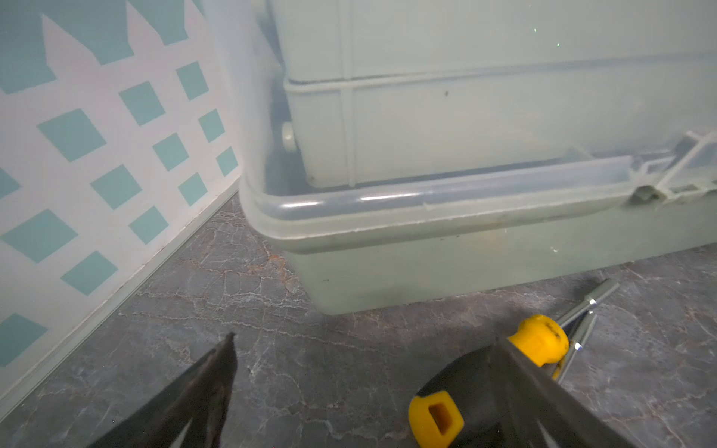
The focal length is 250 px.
**Question:** Is the gripper more to the left than the yellow-handled screwdriver near (540, 341) is?
**Answer:** yep

**Question:** Along the approach axis only, how far from the fingertips to the yellow-handled screwdriver near (540, 341)?
**Answer:** 1.5 in

